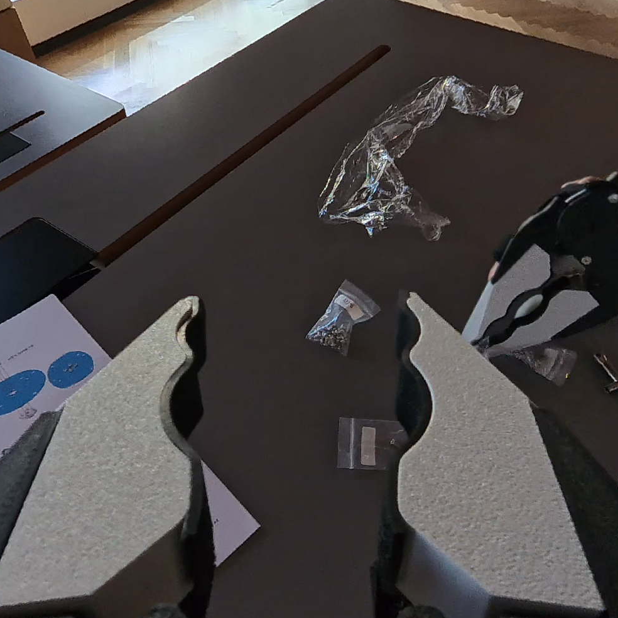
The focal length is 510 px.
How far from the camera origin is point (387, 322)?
44.3 cm

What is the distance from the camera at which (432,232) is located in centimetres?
50.9

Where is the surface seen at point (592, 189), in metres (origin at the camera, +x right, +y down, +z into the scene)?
(0.186, -0.077, 0.341)

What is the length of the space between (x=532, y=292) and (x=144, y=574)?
0.386 m

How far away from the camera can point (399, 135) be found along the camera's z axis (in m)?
0.612

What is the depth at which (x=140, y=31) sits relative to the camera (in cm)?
344.5

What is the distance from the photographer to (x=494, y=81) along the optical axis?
0.706 meters

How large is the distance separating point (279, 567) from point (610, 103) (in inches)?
27.04

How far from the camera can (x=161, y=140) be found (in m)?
0.616

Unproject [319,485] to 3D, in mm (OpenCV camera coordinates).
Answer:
(7, 125, 348)

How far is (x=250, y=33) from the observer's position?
3.414 m

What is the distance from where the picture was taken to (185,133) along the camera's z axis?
625 millimetres

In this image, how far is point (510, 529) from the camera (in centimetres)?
6.9

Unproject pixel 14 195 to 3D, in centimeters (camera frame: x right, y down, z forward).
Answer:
(-31.6, -11.9, 54.8)
